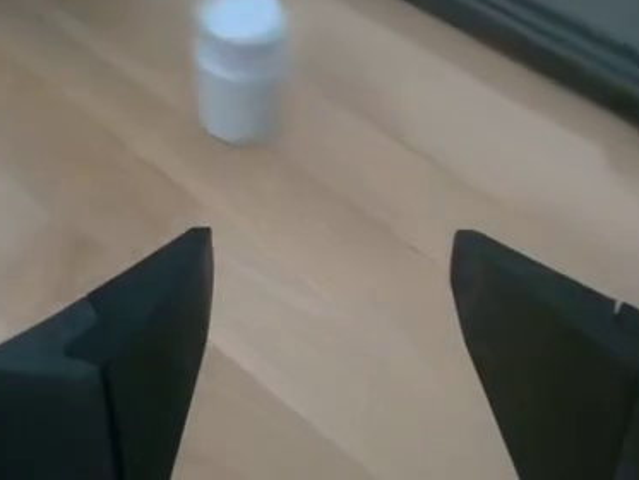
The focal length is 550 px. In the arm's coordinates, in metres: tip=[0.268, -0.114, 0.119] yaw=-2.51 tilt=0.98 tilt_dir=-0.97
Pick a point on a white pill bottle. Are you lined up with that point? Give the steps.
White pill bottle: pixel (240, 45)
Where the gripper would land, going straight down: (291, 410)
Error right in the picture ≈ -0.025 m
Error up in the picture ≈ 0.130 m
Picture right, in the arm's axes = (cos(yaw), sin(yaw)) = (cos(-2.51), sin(-2.51)) = (-0.807, -0.590)
Picture up, in the arm's axes = (-sin(yaw), cos(yaw)) = (0.590, -0.807)
Move = error right · picture right + error up · picture up = -0.025 · (-0.807, -0.590) + 0.130 · (0.590, -0.807) = (0.097, -0.090) m
New position = tip + move = (0.268, -0.114) + (0.097, -0.090) = (0.365, -0.204) m
Length of the move = √(0.097² + (-0.090)²) = 0.132 m
Lined up (within 0.02 m)? 0.132 ≥ 0.02, so no
